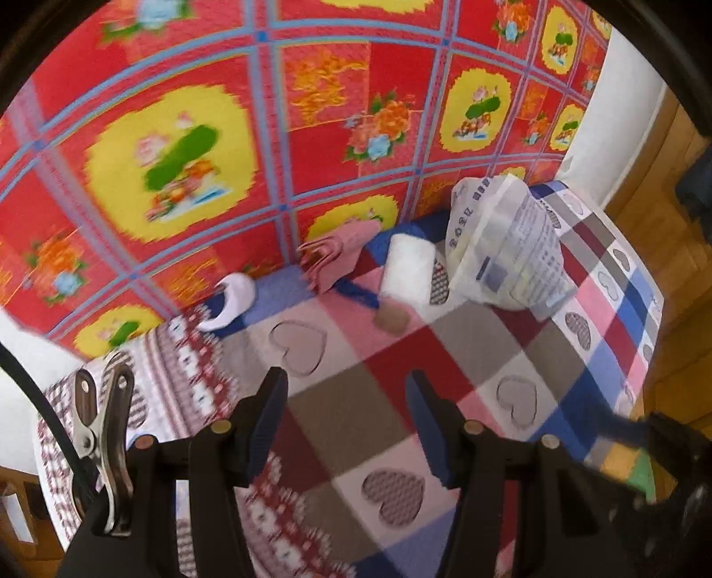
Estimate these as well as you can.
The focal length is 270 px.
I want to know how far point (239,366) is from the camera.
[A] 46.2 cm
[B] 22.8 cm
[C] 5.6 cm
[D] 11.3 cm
B
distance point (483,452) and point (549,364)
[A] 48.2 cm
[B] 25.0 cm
B
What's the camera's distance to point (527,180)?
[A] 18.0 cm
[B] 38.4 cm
B
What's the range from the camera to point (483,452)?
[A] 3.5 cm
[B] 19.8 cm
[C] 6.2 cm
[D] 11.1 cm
C
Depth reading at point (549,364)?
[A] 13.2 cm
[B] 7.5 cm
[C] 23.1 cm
C
